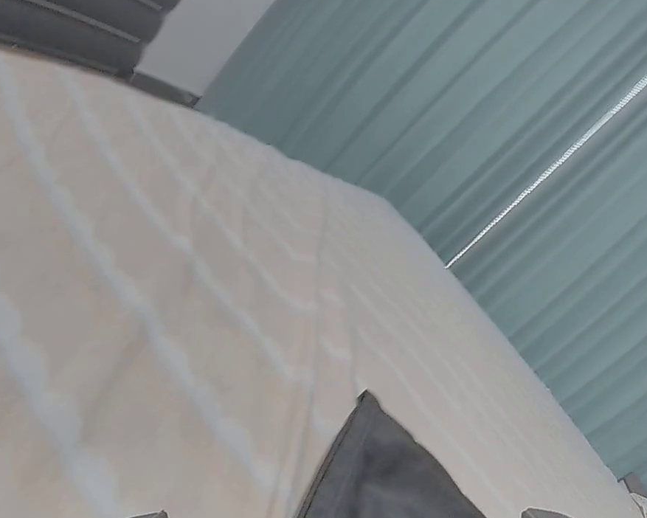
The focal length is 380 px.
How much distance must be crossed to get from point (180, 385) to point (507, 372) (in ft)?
2.600

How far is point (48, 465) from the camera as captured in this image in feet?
0.380

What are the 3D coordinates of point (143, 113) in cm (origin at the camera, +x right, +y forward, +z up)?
(-21.1, 42.9, 17.7)

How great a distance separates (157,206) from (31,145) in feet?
0.361

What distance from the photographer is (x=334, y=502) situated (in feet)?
0.601

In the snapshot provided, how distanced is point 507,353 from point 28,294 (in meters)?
1.037

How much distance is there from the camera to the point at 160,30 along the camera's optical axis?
5.539 feet

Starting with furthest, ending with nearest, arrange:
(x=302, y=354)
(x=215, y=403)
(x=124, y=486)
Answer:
(x=302, y=354) → (x=215, y=403) → (x=124, y=486)

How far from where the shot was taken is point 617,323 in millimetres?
1301

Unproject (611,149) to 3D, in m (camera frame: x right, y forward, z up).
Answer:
(1.132, 1.301, 0.487)

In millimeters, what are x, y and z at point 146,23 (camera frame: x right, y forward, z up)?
(-799, 1572, 1092)

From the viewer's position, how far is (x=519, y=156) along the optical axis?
4.838 ft

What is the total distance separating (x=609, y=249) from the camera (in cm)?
131.9

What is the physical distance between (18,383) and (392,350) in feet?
1.168

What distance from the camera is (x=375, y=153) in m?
1.757

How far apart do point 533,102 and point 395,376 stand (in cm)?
153.7

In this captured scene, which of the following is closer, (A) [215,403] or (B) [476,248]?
(A) [215,403]

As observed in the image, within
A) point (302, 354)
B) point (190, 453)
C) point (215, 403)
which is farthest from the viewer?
point (302, 354)

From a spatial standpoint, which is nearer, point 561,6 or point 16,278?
point 16,278

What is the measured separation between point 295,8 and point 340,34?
0.328 m

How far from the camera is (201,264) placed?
0.292m

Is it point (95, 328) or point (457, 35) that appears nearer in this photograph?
point (95, 328)

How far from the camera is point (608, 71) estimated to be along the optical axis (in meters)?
1.281
